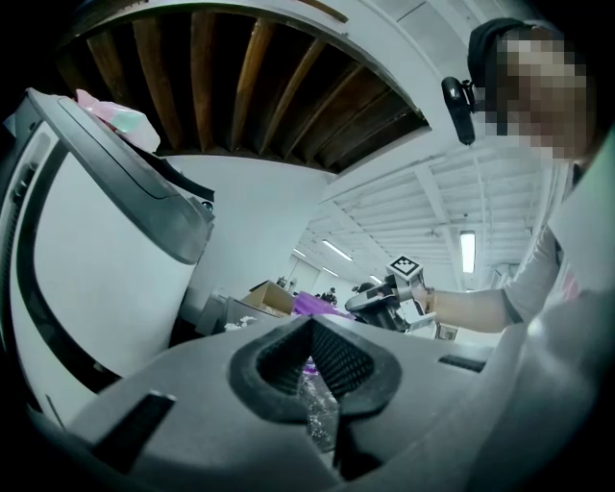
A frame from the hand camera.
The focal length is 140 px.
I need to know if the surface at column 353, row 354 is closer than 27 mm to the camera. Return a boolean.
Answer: false
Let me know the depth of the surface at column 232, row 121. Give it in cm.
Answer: 81.8 cm
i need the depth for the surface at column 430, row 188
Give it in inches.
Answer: 48.4 in
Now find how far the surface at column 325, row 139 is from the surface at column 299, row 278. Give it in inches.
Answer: 202.1 in
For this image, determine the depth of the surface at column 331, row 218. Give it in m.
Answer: 3.174 m
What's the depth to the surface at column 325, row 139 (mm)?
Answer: 1185 mm
